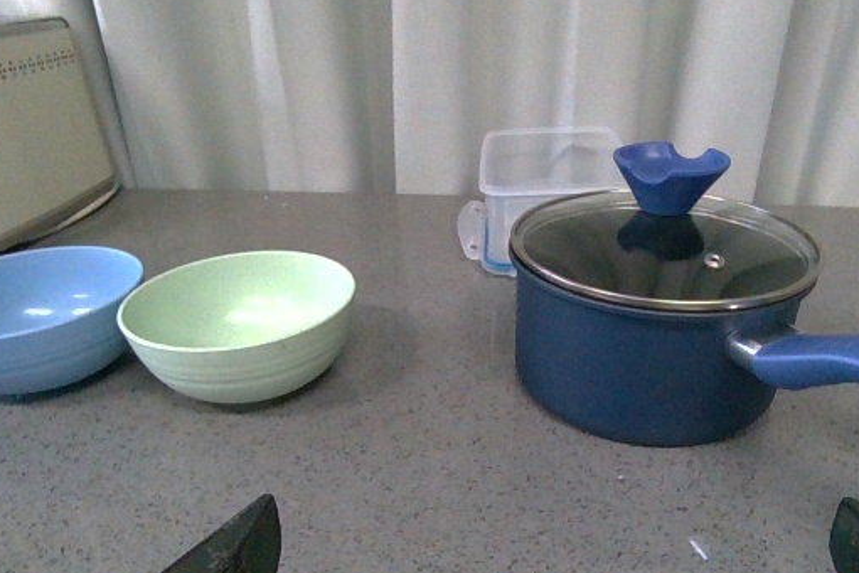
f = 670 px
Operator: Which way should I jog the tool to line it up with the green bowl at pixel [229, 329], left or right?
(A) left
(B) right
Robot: A
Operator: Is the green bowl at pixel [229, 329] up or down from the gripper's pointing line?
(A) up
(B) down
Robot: B
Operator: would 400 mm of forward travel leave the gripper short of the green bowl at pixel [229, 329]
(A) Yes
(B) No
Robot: B
